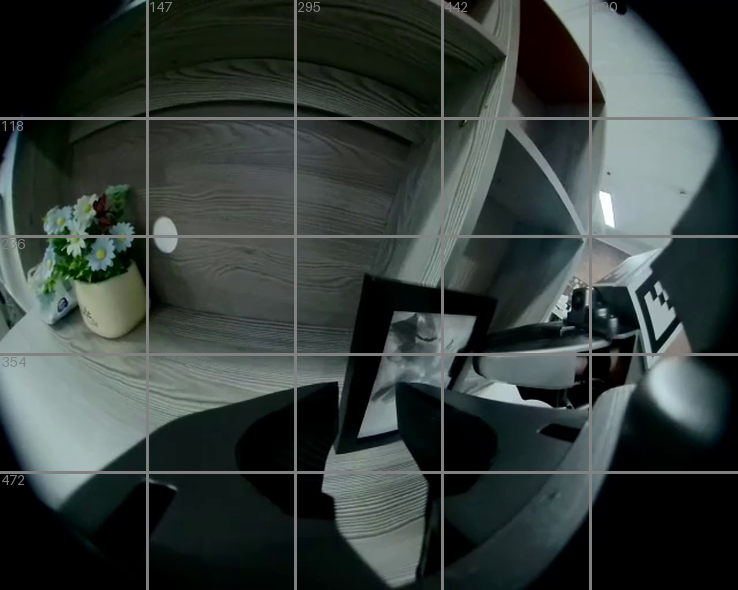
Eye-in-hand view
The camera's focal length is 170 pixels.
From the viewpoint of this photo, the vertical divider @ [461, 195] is 9.6 cm away.
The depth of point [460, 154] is 9.6 cm.
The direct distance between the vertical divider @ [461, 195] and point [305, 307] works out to 23.0 cm.
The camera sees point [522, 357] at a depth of 9.5 cm.
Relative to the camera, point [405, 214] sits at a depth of 17.5 cm.
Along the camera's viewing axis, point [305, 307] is 24.5 cm out.
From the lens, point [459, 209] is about 9.8 cm away.
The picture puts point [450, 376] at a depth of 13.7 cm.
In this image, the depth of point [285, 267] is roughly 21.2 cm.
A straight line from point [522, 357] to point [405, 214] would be 16.8 cm long.
